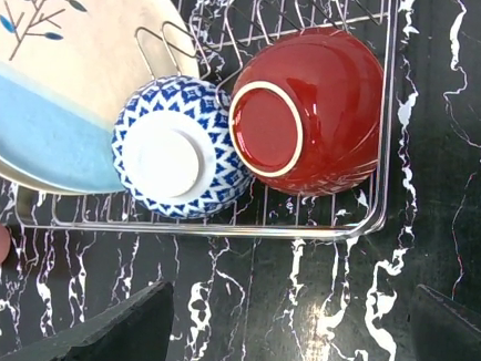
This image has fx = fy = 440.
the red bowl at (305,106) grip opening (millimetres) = 94
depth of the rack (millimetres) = 374
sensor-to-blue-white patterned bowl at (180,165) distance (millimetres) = 307
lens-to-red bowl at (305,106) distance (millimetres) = 254
